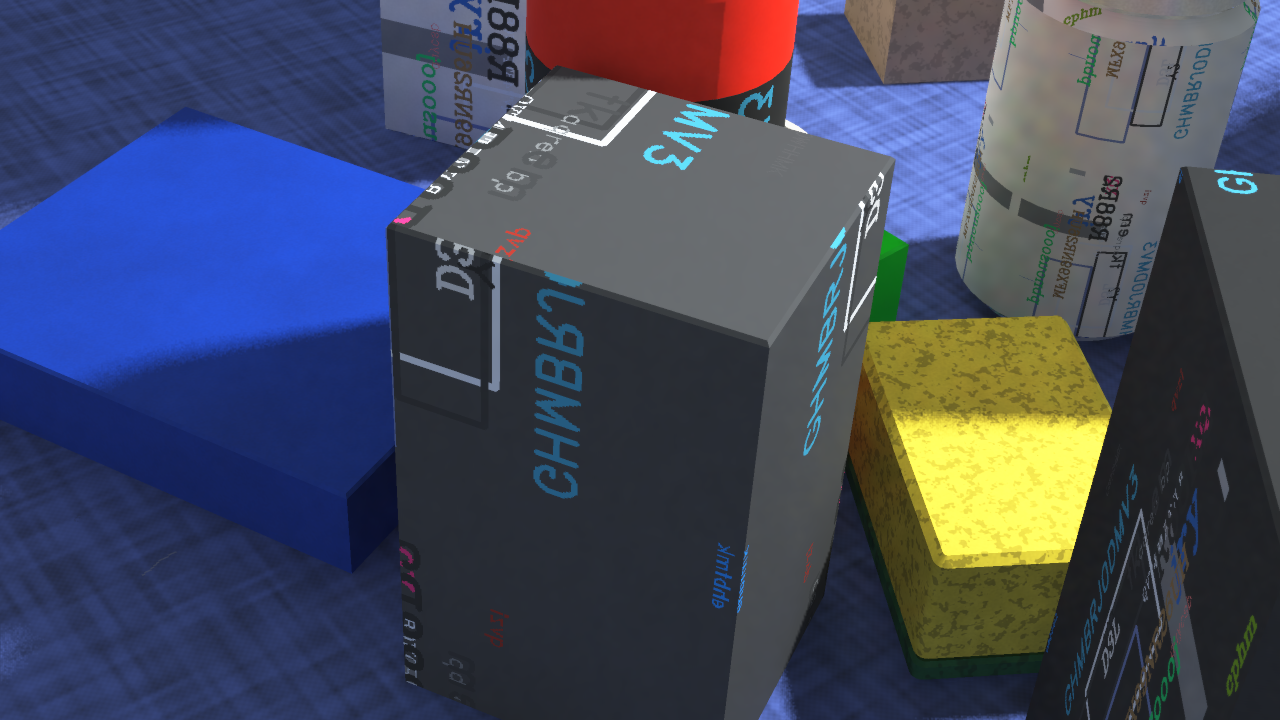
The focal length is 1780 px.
### State how much farther from the camera the sponge at (974,483) is than the spot at (618,263).
[A] 19 centimetres [B] 9 centimetres [C] 13 centimetres [D] 6 centimetres
[B]

### How far is the sponge at (974,483) located from the spot at (148,283)?
[A] 11 centimetres [B] 22 centimetres
[B]

### What's the distance to the spot at (273,337) from the camera position?
[A] 26 centimetres [B] 45 centimetres
[B]

### Camera distance of the box at (215,330)?
[A] 98 centimetres [B] 45 centimetres [C] 67 centimetres
[B]

